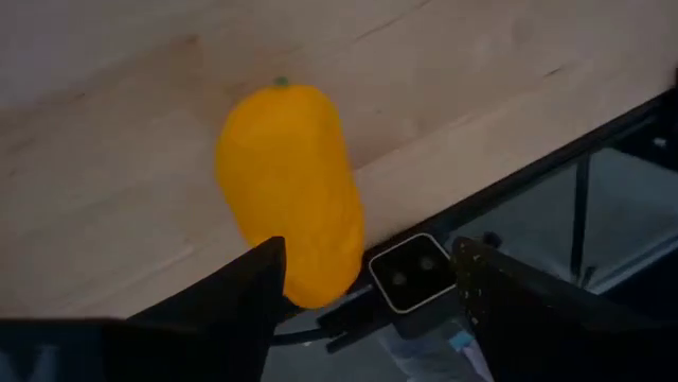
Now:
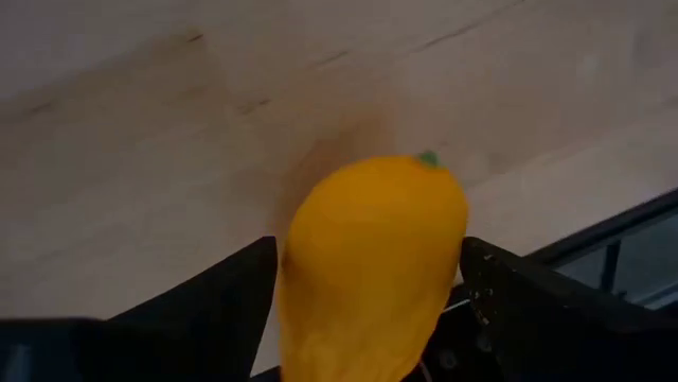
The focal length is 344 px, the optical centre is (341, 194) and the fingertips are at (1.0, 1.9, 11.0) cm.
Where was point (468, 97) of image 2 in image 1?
[394, 74]
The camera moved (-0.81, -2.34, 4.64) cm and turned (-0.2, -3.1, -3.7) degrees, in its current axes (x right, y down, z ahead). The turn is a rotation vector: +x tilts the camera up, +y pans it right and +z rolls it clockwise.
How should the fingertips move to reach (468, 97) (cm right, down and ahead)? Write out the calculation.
Same point in image 1: (394, 74)
Lens distortion: small
Without the rotation = (394, 74) rotated by (0.2, 3.1, 3.7) degrees = (421, 76)
Disparity in x = 421 - 468 = -47 px
Pixels from centre = 421 - 341 = 80 px
Depth = (focal length × move right - pixels from centre × move ahead) / disparity = (344 × (-0.81) - 80 × 4.64) / (-47) = (-278.64 - 371.2) / (-47) = -649.84 / (-47) = 13.8 cm
Right of the camera = (x - centre x) × depth / focal length = (468 - 341) × 13.8 / 344 = 5.1 cm
Down from the camera = (y - centre y) × depth / focal length = (97 - 194) × 13.8 / 344 = -3.9 cm
Offset = (right, down, depth) - fingertips = (5.1, -3.9, 13.8) - (1.0, 1.9, 11.0) = (4.1, -5.8, 2.8) cm
Between the fingers? no
